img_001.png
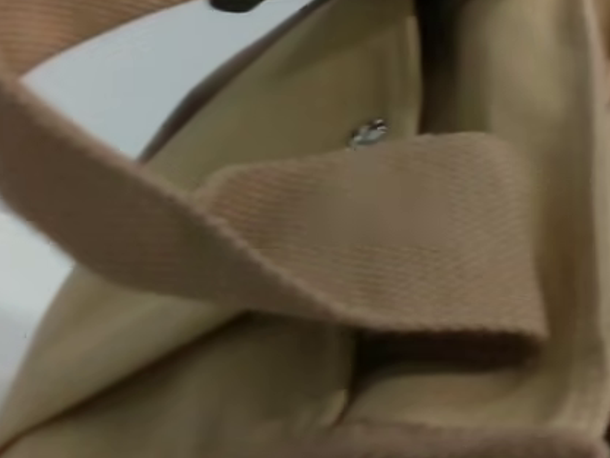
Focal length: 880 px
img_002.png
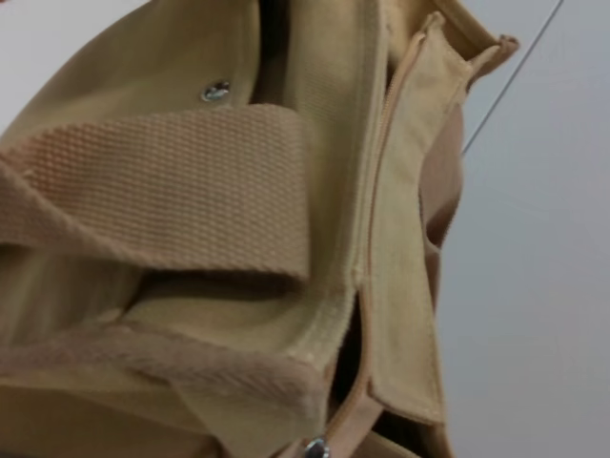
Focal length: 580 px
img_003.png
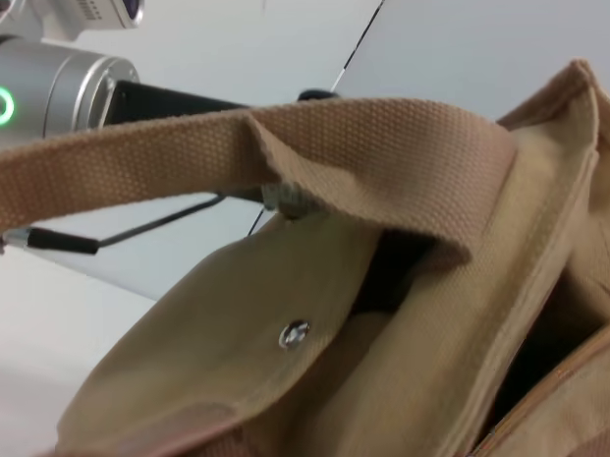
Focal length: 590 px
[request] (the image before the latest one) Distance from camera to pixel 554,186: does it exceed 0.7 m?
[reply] No.
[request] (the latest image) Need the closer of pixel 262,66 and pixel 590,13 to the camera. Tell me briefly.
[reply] That would be pixel 590,13.
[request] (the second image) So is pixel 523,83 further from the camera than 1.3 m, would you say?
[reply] No.
